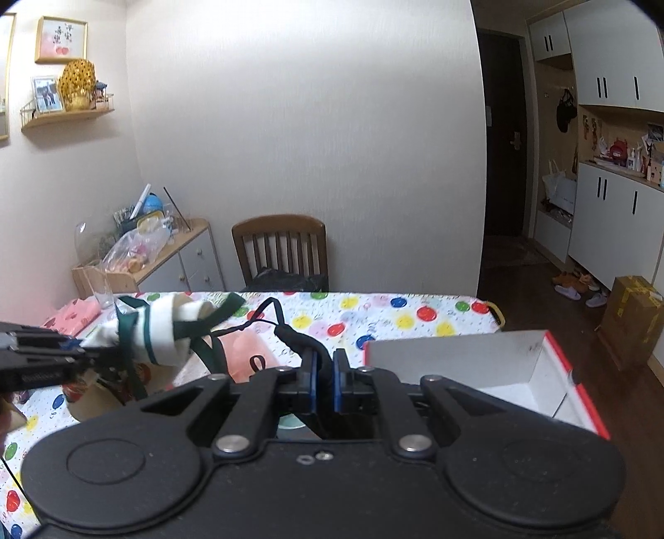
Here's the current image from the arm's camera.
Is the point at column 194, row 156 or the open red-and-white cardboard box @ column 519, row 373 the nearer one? The open red-and-white cardboard box @ column 519, row 373
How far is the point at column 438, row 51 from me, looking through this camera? Approx. 90.2 centimetres
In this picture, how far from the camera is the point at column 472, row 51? Approx. 87.4 centimetres
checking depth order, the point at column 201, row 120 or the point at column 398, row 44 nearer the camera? The point at column 398, row 44
